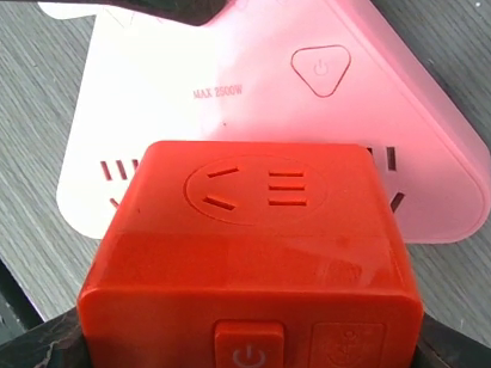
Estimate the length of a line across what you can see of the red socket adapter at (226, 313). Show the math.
Real size: about 5.9 cm
Endpoints: (79, 310), (420, 318)
Size in the image = sqrt((420 - 79)^2 + (318 - 310)^2) = 341 px
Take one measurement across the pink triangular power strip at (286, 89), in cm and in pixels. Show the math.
Real size: about 11.0 cm
Endpoints: (82, 87), (444, 92)
Size in the image = sqrt((444 - 82)^2 + (92 - 87)^2) = 362 px
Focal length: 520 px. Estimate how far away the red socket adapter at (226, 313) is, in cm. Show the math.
Distance = focal length * real size / size in the image = 520 * 5.9 / 341 = 9.0 cm
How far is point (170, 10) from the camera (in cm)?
12.7
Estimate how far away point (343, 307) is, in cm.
8.7
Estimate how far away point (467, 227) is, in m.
0.151
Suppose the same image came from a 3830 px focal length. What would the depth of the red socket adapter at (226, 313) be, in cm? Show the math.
Distance = focal length * real size / size in the image = 3830 * 5.9 / 341 = 66.3 cm
